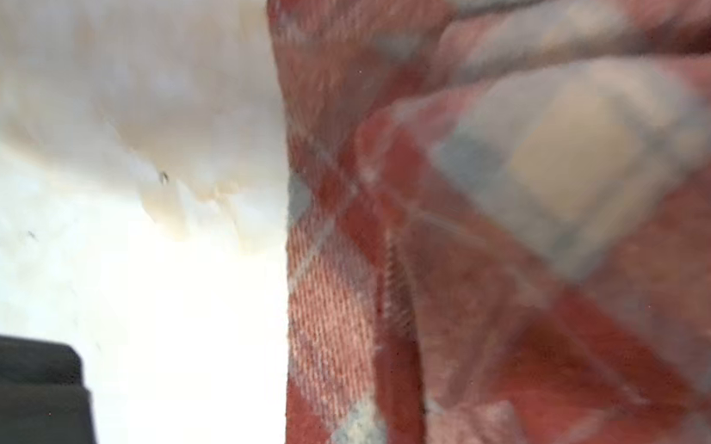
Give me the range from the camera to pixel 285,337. approximately 20.4 centimeters
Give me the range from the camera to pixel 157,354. approximately 22.4 centimeters
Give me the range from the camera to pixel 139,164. approximately 22.7 centimeters
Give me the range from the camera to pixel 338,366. approximately 18.7 centimeters
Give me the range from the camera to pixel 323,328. approximately 19.2 centimeters
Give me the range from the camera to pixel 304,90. approximately 18.2 centimeters
